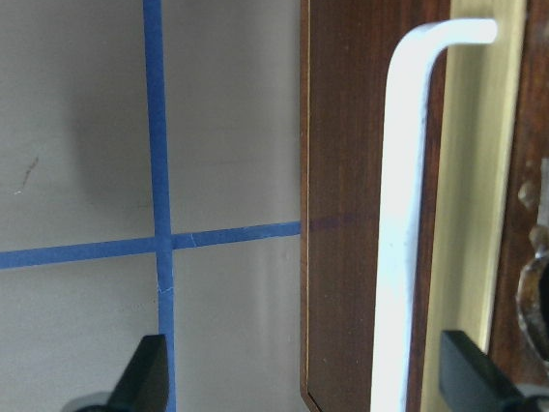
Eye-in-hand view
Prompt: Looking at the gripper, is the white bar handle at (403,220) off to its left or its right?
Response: right

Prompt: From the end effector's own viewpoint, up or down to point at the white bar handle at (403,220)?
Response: up

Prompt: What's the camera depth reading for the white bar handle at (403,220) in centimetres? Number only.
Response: 14.8

